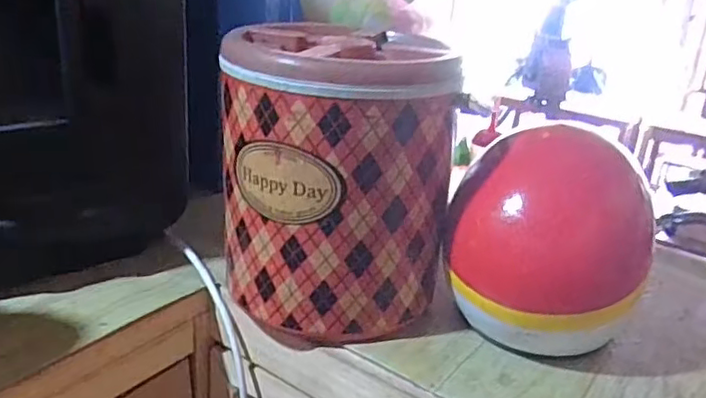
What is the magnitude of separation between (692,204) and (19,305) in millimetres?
2427

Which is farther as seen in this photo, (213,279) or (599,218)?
(213,279)

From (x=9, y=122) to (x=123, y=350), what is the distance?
11.33 inches

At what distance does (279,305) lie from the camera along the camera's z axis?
2.334 ft

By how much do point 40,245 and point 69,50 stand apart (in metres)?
0.23

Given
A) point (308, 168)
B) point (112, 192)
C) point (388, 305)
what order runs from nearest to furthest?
1. point (308, 168)
2. point (388, 305)
3. point (112, 192)

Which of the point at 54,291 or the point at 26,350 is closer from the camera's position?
the point at 26,350

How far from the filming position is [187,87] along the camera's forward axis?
2.747 feet

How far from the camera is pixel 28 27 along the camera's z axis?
0.68m

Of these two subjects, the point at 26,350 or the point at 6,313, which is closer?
the point at 26,350

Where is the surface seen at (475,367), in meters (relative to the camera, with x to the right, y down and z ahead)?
(0.136, 0.187, 0.701)

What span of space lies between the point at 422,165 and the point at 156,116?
364mm

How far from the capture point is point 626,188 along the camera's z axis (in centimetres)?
70.9

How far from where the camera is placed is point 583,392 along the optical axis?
677mm

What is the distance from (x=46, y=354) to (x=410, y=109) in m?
0.46

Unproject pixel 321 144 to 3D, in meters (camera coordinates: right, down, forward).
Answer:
(-0.031, -0.054, 0.626)

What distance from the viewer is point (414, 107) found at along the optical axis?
2.062 ft

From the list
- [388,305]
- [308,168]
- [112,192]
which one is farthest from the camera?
[112,192]

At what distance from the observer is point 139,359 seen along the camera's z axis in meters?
0.76

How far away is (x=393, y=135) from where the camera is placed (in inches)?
24.91

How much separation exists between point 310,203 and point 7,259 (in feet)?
1.24

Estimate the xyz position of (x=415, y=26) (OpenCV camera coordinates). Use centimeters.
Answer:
(9.2, -25.5, 93.3)

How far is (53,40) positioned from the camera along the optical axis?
0.69 meters
